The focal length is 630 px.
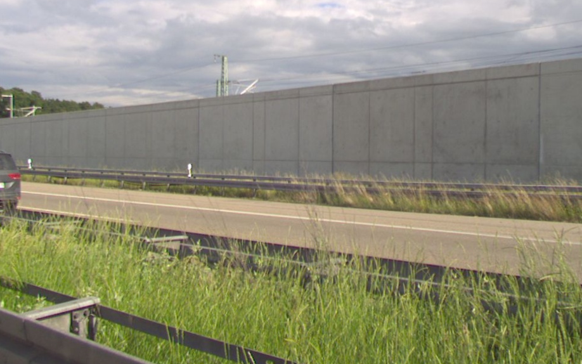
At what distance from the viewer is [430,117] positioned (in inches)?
1064

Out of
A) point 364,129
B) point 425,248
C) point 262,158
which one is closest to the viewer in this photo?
point 425,248

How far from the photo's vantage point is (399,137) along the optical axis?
28.1 m

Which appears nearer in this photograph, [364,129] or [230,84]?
[364,129]

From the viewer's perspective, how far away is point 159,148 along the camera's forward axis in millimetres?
39770

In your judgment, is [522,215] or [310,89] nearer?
[522,215]

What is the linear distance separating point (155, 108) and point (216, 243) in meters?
30.0

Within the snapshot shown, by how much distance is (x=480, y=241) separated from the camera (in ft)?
39.9

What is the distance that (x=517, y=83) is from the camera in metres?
24.5

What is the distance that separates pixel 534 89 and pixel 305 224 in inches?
534

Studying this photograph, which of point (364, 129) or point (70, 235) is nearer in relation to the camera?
point (70, 235)

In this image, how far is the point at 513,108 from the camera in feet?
81.0

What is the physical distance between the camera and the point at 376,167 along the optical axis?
1140 inches

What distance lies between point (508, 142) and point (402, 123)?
4.91 metres

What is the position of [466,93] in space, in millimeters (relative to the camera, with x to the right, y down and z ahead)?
(7264, -3557, 25926)

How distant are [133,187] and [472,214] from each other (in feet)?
64.2

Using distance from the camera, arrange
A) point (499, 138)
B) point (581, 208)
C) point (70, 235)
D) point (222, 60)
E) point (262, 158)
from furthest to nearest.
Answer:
1. point (222, 60)
2. point (262, 158)
3. point (499, 138)
4. point (581, 208)
5. point (70, 235)

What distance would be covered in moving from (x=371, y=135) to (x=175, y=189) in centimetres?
987

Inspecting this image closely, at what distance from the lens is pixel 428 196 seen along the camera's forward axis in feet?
67.4

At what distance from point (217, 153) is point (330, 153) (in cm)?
825

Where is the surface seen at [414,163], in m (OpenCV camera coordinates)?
(5.40, -0.82, 27.63)

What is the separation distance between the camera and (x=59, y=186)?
14.5 metres

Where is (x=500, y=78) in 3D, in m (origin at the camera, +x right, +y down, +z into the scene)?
(8.35, -4.03, 24.99)
